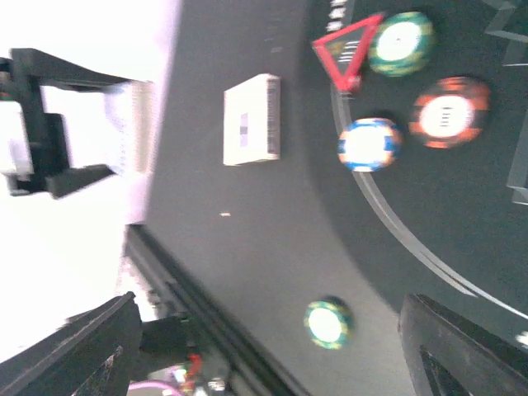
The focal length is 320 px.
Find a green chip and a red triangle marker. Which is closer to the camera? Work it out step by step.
Green chip: at (402, 44), depth ≈ 22.6 cm
Red triangle marker: at (341, 51), depth ≈ 27.0 cm
Comparison: 22.6 < 27.0
Closer to the camera: green chip
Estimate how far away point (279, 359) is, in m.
0.33
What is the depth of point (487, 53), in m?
0.20
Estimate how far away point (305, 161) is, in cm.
31.1
